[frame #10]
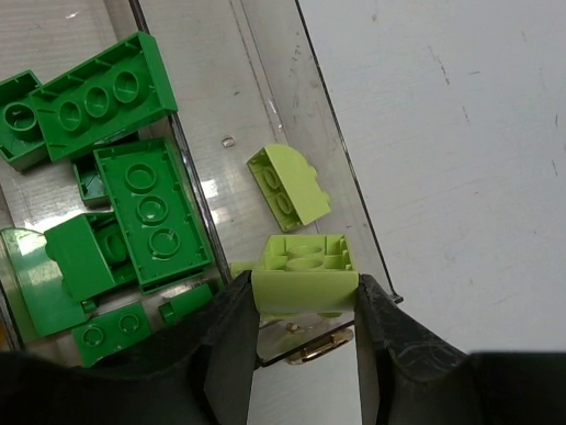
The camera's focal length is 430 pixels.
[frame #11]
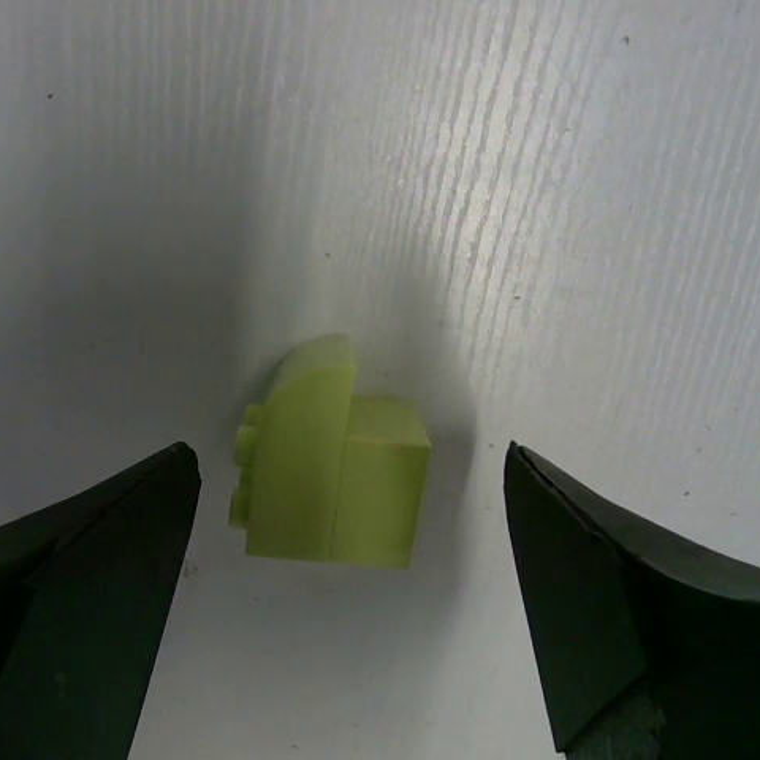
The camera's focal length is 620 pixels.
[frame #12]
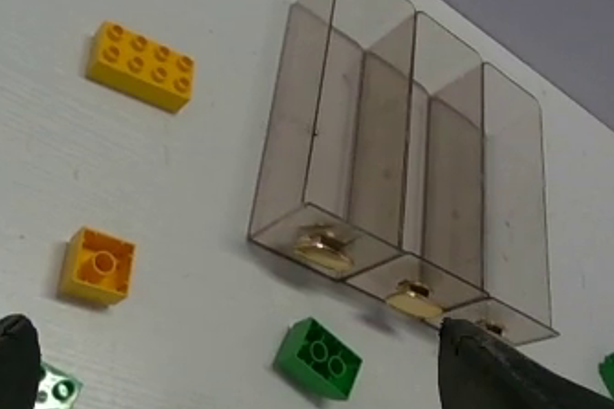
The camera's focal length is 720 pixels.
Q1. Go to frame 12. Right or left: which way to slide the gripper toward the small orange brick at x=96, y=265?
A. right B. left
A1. B

